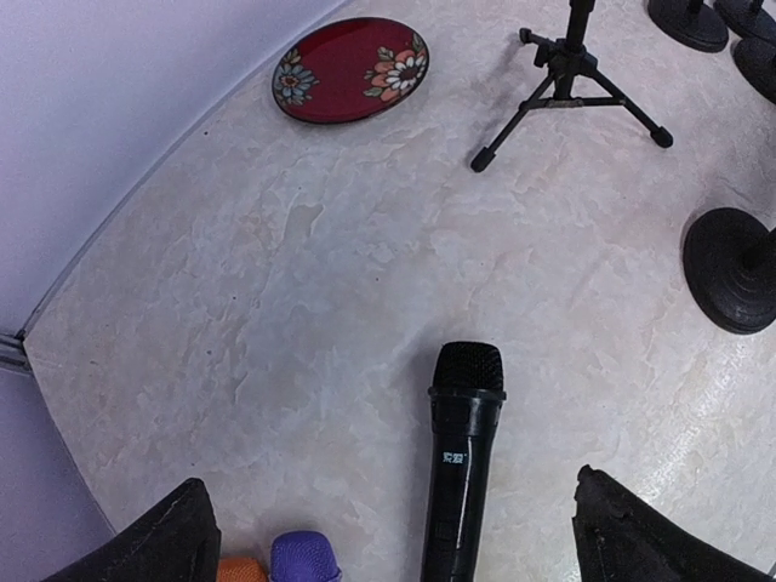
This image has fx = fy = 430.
need to line the fingers up with the red flowered disc, which way, left or right?
A) left
B) right
Answer:
A
The red flowered disc: how far above or below the gripper axis, as the wrist camera sees it?
A) 0.118 m up
B) 0.118 m down
Answer:
A
Lateral offset, tool tip to the small tripod stand @ [566, 60]?
A) 0.139 m to the left
B) 0.139 m to the right
Answer:
B
Do the fingers need to come up or go down in the wrist cam's view to aim at the small tripod stand @ [566, 60]?
A) down
B) up
Answer:
B
